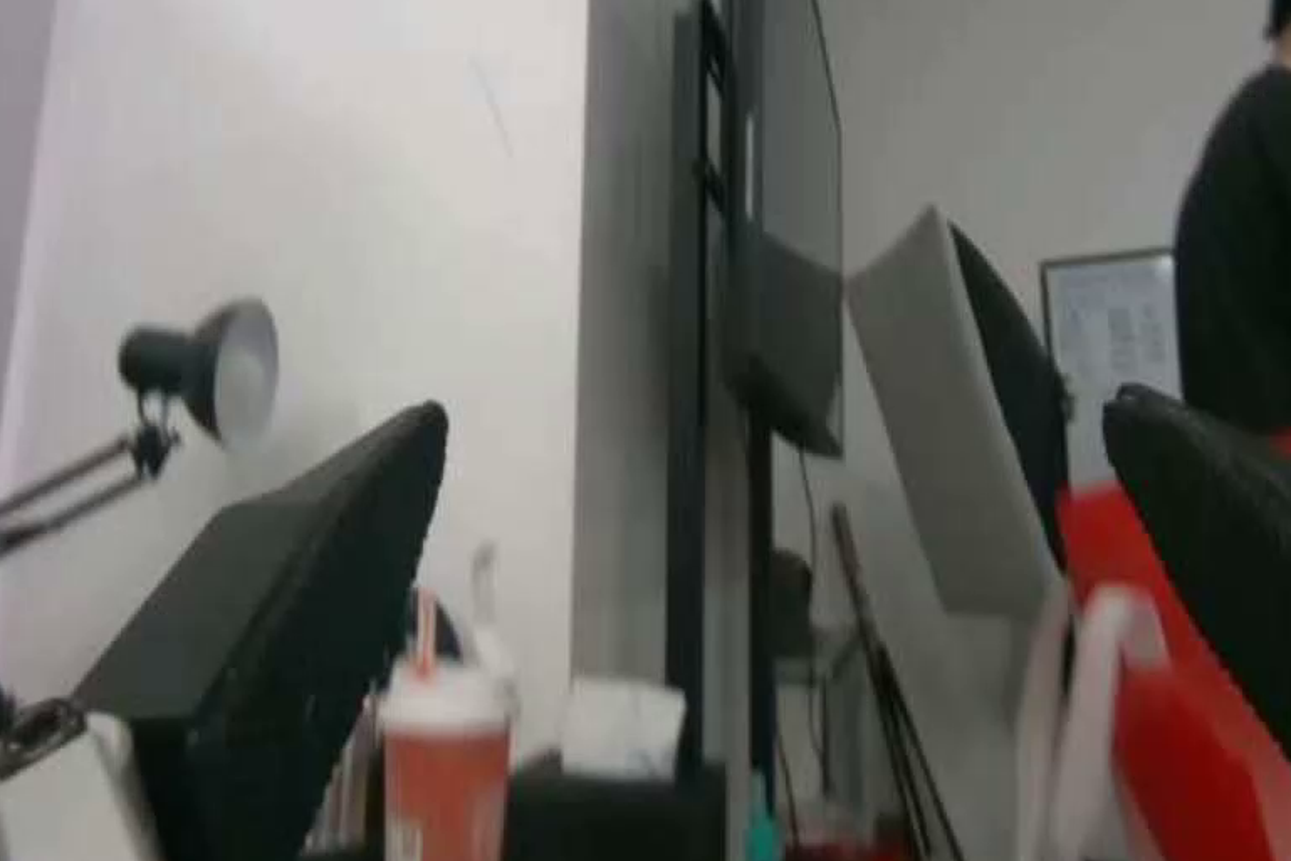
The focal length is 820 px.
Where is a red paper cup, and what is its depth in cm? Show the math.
Position in the image: (445, 720)
Endpoints: (386, 799), (504, 799)
Span in pixels = 504 - 386 = 118 px
Physical span ≈ 7.0 cm
Distance from the camera = focal length × physical span / span in pixels = 820 × 7.0 / 118 = 48.6 cm
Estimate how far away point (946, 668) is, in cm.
309.9
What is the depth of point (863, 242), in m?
3.271
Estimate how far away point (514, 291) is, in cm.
97.1
